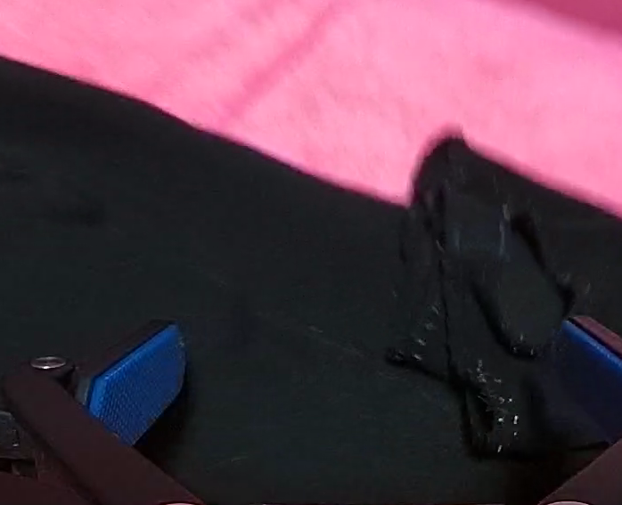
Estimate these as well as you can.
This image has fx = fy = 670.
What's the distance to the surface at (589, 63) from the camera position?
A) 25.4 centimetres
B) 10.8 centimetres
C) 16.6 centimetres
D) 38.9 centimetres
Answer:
D
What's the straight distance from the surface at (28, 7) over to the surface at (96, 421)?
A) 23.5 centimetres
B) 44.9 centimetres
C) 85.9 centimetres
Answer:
A
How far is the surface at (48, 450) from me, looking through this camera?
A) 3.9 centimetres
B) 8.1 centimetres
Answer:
B
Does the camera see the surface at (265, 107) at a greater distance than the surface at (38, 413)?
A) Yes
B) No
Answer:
A
